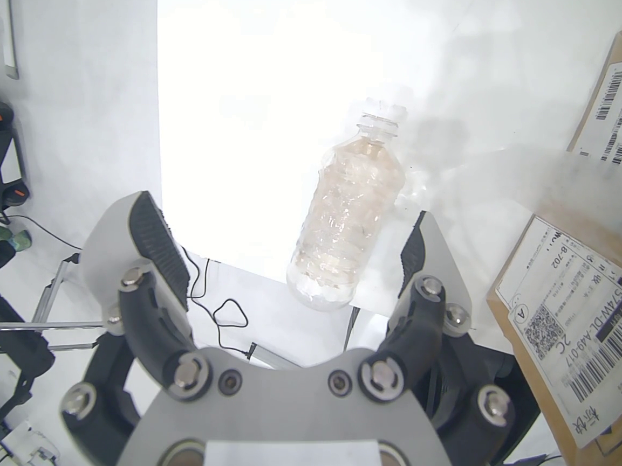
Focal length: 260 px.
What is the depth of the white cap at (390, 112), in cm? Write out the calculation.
Physical size ≈ 3.7 cm
Opposite edges: (363, 105), (406, 116)
Apparent size = √((406 - 363)² + (116 - 105)²) = 44 px
Distance from the camera = focal length · physical size / apparent size = 260 · 3.7 / 44 = 21.9 cm
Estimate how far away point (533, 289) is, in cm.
18.0
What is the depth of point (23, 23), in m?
1.087
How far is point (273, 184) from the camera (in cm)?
27.1
